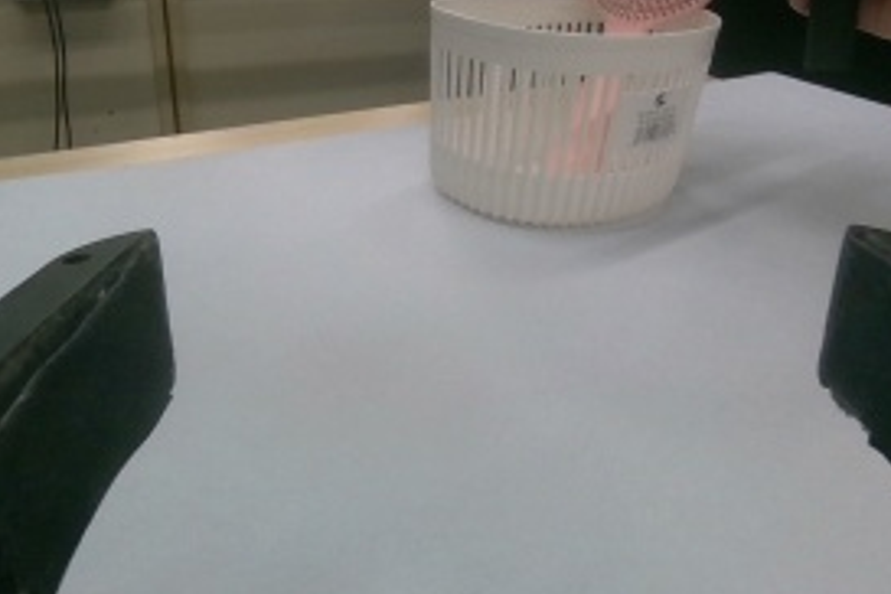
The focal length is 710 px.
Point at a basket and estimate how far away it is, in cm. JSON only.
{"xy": [559, 102], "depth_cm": 32.8}
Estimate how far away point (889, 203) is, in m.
0.411
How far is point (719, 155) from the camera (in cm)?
46.8
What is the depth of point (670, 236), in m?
0.361
